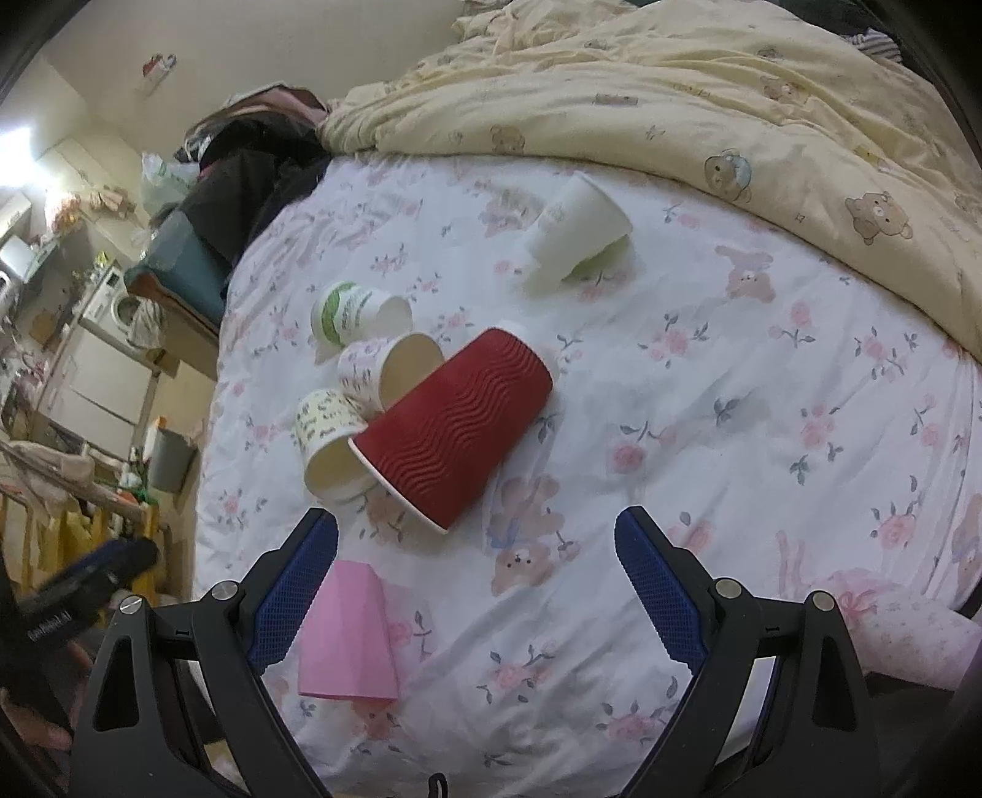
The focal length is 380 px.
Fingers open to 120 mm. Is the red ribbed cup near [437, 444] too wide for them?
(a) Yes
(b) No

(b)

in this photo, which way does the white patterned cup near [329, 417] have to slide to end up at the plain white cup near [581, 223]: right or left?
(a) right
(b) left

(a)

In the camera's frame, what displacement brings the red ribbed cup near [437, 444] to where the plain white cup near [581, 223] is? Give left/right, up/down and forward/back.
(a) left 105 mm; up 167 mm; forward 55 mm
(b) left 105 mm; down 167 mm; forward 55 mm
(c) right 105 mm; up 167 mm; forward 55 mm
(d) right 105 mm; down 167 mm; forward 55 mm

(c)

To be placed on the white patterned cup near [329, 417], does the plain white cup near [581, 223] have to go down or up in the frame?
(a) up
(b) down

(b)

